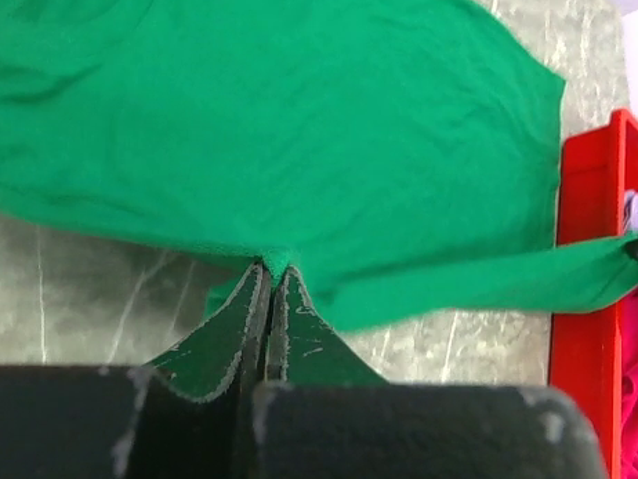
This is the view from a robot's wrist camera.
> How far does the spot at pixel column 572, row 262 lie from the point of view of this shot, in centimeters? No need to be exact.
48 centimeters
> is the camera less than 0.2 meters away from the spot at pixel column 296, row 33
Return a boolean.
false
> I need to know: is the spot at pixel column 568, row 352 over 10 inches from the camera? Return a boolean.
true
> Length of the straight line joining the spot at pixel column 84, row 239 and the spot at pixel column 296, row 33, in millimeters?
230 millimeters
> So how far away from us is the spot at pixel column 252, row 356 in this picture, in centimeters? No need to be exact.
9 centimeters
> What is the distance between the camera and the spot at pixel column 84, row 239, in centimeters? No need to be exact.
30 centimeters
